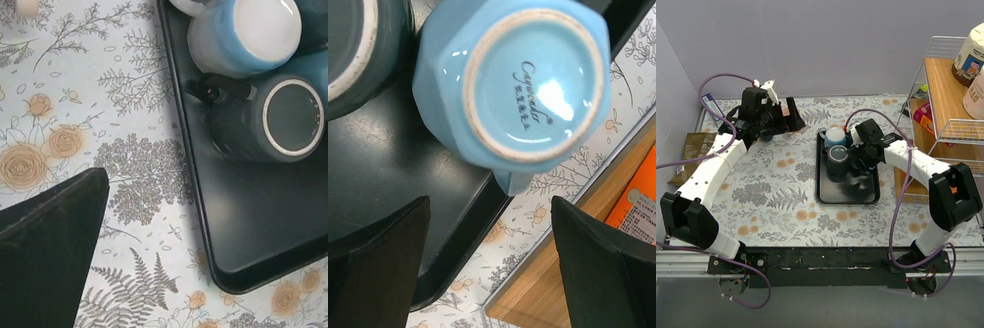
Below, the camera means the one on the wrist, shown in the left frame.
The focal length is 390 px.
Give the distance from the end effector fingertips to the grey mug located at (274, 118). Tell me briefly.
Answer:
The separation between the fingertips and the grey mug located at (274, 118) measures 20.5 centimeters.
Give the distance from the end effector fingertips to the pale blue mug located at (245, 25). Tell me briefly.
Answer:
The separation between the fingertips and the pale blue mug located at (245, 25) measures 21.2 centimeters.
